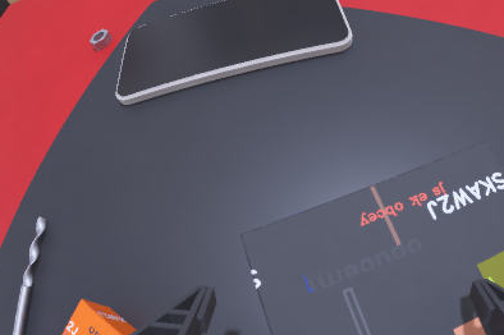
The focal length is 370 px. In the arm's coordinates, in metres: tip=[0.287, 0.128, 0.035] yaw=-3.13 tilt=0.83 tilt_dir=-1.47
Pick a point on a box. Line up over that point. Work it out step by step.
Box: at (394, 275)
Spot straight below the gripper: (347, 302)
Gap right in the picture ≈ 0.017 m
Gap up in the picture ≈ 0.009 m
Picture right, in the arm's axes = (cos(yaw), sin(yaw)) = (cos(-3.13), sin(-3.13)) = (-1.000, -0.012)
Picture up, in the arm's axes = (-sin(yaw), cos(yaw)) = (0.012, -1.000)
Move = gap right × picture right + gap up × picture up = 0.017 × (-1.000, -0.012) + 0.009 × (0.012, -1.000) = (-0.017, -0.009) m
New position = tip + move = (0.287, 0.128) + (-0.017, -0.009) = (0.270, 0.119) m
Length of the move = √((-0.017)² + (-0.009)²) = 0.019 m
Lined up to begin with (within 0.02 m)? 0.019 < 0.02, so yes
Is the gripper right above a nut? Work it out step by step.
Nut: at (101, 40)
Spot straight below the gripper: (347, 302)
Gap right in the picture ≈ -0.183 m
Gap up in the picture ≈ 0.196 m
Picture right, in the arm's axes = (cos(yaw), sin(yaw)) = (cos(-3.13), sin(-3.13)) = (-1.000, -0.012)
Picture up, in the arm's axes = (-sin(yaw), cos(yaw)) = (0.012, -1.000)
Move = gap right × picture right + gap up × picture up = -0.183 × (-1.000, -0.012) + 0.196 × (0.012, -1.000) = (0.185, -0.194) m
New position = tip + move = (0.287, 0.128) + (0.185, -0.194) = (0.472, -0.066) m
Length of the move = √(0.185² + (-0.194)²) = 0.268 m
Lined up (within 0.02 m)? 0.268 ≥ 0.02, so no
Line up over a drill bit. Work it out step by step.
Drill bit: at (27, 284)
Spot straight below the gripper: (347, 302)
Gap right in the picture ≈ -0.180 m
Gap up in the picture ≈ 0.003 m
Picture right, in the arm's axes = (cos(yaw), sin(yaw)) = (cos(-3.13), sin(-3.13)) = (-1.000, -0.012)
Picture up, in the arm's axes = (-sin(yaw), cos(yaw)) = (0.012, -1.000)
Move = gap right × picture right + gap up × picture up = -0.180 × (-1.000, -0.012) + 0.003 × (0.012, -1.000) = (0.180, -0.001) m
New position = tip + move = (0.287, 0.128) + (0.180, -0.001) = (0.467, 0.127) m
Length of the move = √(0.180² + (-0.001)²) = 0.180 m
Lined up to begin with (within 0.02 m)? 0.180 ≥ 0.02, so no
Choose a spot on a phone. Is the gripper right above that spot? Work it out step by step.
Phone: at (232, 38)
Spot straight below the gripper: (347, 302)
Gap right in the picture ≈ -0.065 m
Gap up in the picture ≈ 0.163 m
Picture right, in the arm's axes = (cos(yaw), sin(yaw)) = (cos(-3.13), sin(-3.13)) = (-1.000, -0.012)
Picture up, in the arm's axes = (-sin(yaw), cos(yaw)) = (0.012, -1.000)
Move = gap right × picture right + gap up × picture up = -0.065 × (-1.000, -0.012) + 0.163 × (0.012, -1.000) = (0.067, -0.162) m
New position = tip + move = (0.287, 0.128) + (0.067, -0.162) = (0.354, -0.034) m
Length of the move = √(0.067² + (-0.162)²) = 0.175 m
Lined up (within 0.02 m)? 0.175 ≥ 0.02, so no
